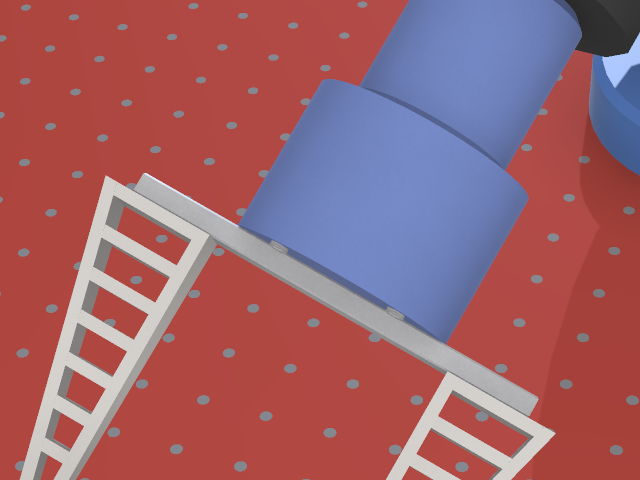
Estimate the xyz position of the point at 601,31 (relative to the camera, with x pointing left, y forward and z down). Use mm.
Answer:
(-75, 489, -55)

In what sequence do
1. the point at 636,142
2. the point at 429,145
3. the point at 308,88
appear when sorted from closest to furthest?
the point at 429,145 → the point at 636,142 → the point at 308,88

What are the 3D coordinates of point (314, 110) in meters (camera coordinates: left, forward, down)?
(0.001, 0.478, -0.034)

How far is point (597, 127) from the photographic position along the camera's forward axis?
2.745ft

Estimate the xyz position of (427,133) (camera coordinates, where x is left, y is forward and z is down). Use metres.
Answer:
(-0.027, 0.460, -0.027)

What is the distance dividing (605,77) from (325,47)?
0.149 m

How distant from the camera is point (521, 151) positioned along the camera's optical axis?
83.9 centimetres

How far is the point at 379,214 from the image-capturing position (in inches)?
18.01

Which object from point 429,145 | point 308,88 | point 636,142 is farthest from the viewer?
point 308,88

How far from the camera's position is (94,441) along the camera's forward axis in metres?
0.484

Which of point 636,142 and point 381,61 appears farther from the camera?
point 636,142

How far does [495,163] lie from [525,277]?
0.320 m

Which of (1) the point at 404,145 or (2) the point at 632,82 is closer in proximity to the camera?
(1) the point at 404,145

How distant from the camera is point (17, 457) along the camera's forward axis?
71.8 cm

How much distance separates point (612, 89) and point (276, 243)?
0.383m

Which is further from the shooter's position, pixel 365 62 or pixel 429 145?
pixel 365 62

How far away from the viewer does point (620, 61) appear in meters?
0.828

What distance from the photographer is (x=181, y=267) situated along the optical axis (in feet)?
1.575

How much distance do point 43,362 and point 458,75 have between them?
333 mm

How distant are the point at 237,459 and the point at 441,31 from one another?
0.932 ft

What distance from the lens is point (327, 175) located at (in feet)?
1.518

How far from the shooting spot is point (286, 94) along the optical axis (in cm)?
87.5

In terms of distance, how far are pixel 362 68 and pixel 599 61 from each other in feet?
0.393
